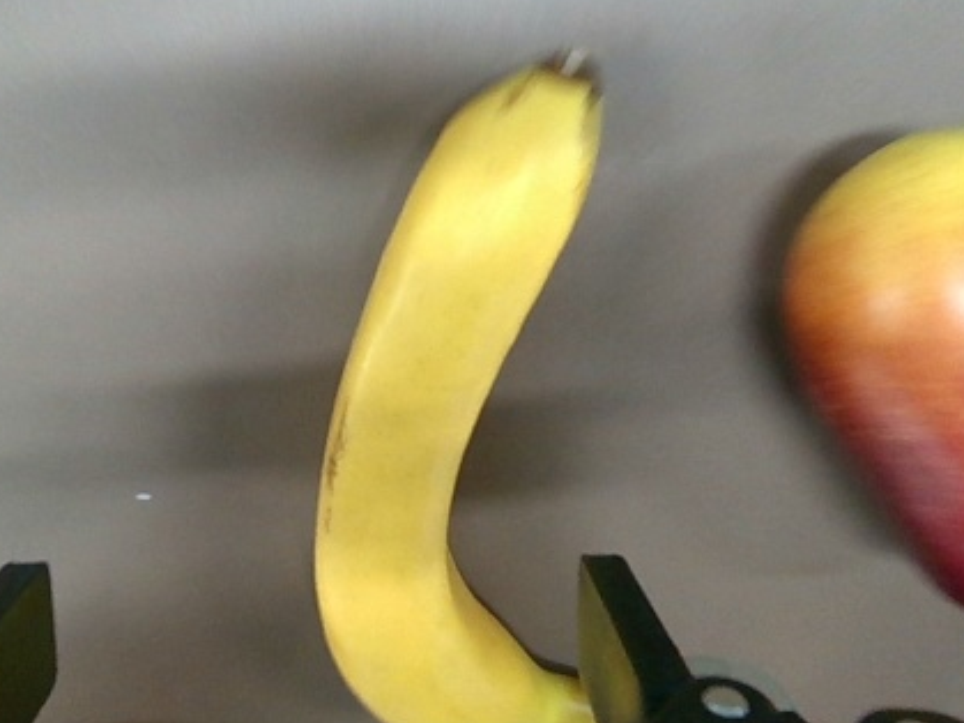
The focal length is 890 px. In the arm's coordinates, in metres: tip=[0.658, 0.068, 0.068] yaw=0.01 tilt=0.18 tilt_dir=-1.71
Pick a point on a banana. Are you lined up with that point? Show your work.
Banana: pixel (429, 659)
Spot straight below the gripper: (335, 480)
Error right in the picture ~ 0.020 m
Error up in the picture ~ -0.051 m
Picture right, in the arm's axes = (cos(yaw), sin(yaw)) = (cos(0.01), sin(0.01)) = (1.000, 0.010)
Picture up, in the arm's axes = (-sin(yaw), cos(yaw)) = (-0.010, 1.000)
Move = error right * picture right + error up * picture up = 0.020 * (1.000, 0.010) + (-0.051) * (-0.010, 1.000) = (0.021, -0.051) m
Target = tip + move = (0.658, 0.068) + (0.021, -0.051) = (0.679, 0.017) m
Length of the move = sqrt(0.021**2 + (-0.051)**2) = 0.055 m
Lined up (within 0.02 m)? 0.055 >= 0.02, so no
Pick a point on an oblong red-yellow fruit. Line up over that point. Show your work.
Oblong red-yellow fruit: pixel (946, 300)
Spot straight below the gripper: (335, 480)
Error right in the picture ~ 0.122 m
Error up in the picture ~ 0.045 m
Picture right, in the arm's axes = (cos(yaw), sin(yaw)) = (cos(0.01), sin(0.01)) = (1.000, 0.010)
Picture up, in the arm's axes = (-sin(yaw), cos(yaw)) = (-0.010, 1.000)
Move = error right * picture right + error up * picture up = 0.122 * (1.000, 0.010) + 0.045 * (-0.010, 1.000) = (0.122, 0.046) m
Target = tip + move = (0.658, 0.068) + (0.122, 0.046) = (0.780, 0.114) m
Length of the move = sqrt(0.122**2 + 0.046**2) = 0.130 m
Lined up before moving (within 0.02 m)? 0.130 >= 0.02, so no
